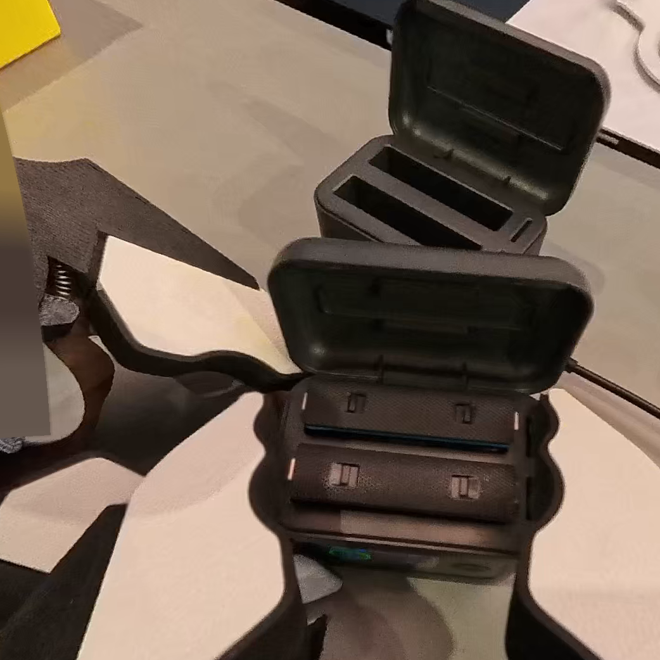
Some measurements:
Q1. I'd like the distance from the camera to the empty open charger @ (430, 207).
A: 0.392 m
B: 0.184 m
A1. B: 0.184 m

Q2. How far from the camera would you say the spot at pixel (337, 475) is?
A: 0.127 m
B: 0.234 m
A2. A: 0.127 m

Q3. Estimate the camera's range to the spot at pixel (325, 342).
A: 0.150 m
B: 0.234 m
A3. A: 0.150 m

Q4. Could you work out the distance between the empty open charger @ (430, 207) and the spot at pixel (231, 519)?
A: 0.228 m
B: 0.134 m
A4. B: 0.134 m

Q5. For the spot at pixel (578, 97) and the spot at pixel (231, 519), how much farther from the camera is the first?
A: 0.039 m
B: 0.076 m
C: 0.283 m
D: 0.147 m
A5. B: 0.076 m

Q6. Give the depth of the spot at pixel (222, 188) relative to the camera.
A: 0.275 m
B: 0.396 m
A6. A: 0.275 m

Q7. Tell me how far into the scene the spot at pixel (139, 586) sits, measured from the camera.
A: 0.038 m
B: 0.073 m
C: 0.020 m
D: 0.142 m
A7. B: 0.073 m

